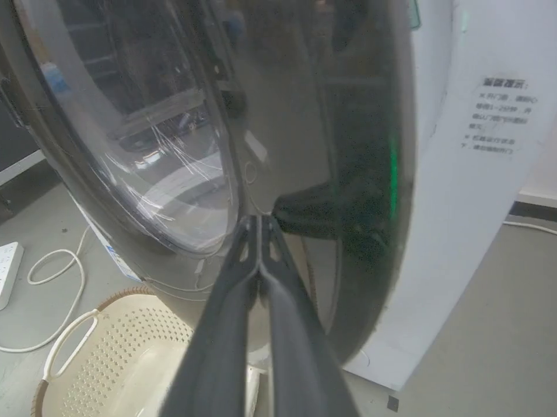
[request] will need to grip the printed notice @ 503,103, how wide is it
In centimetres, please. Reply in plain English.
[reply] 3.2 cm wide.
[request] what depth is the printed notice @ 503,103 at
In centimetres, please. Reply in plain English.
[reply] Its depth is about 16.1 cm.
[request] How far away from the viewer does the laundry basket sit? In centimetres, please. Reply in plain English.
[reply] Somewhere near 50.0 cm.
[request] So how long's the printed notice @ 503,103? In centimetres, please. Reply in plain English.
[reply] My estimate is 4.6 cm.
